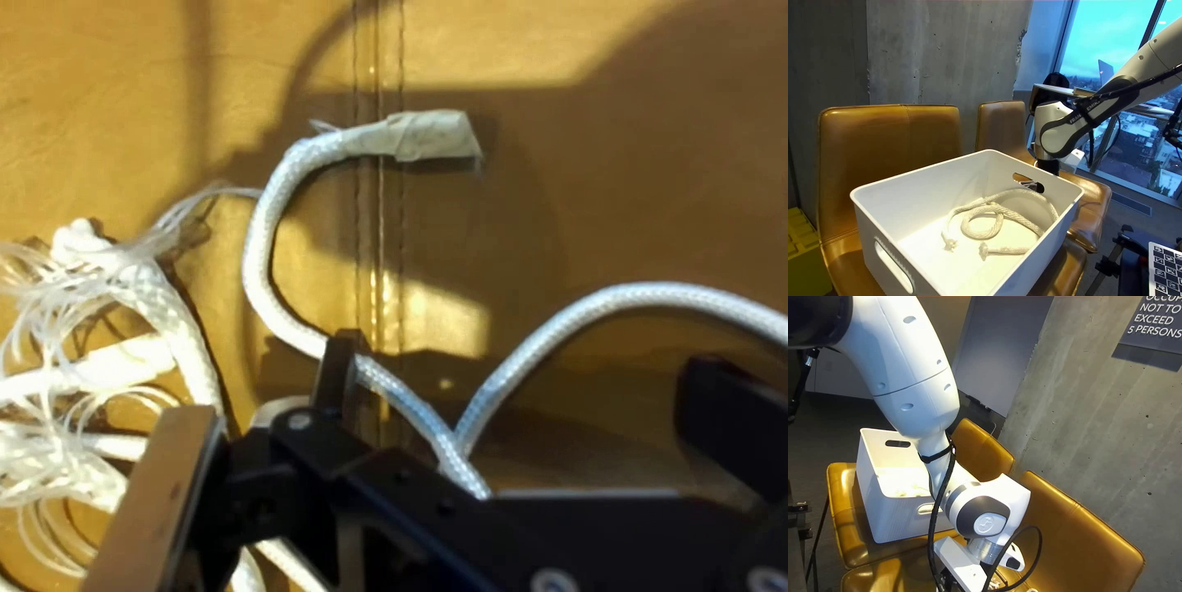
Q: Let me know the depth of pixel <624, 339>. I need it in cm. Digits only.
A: 14.6
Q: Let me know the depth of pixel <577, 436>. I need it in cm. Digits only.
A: 15.1
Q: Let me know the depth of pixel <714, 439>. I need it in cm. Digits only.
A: 14.0
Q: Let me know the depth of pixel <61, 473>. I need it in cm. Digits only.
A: 16.7
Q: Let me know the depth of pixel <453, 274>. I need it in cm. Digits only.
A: 15.2
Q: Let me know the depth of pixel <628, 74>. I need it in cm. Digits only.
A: 14.1
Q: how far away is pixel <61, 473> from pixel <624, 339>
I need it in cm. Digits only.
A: 15.3
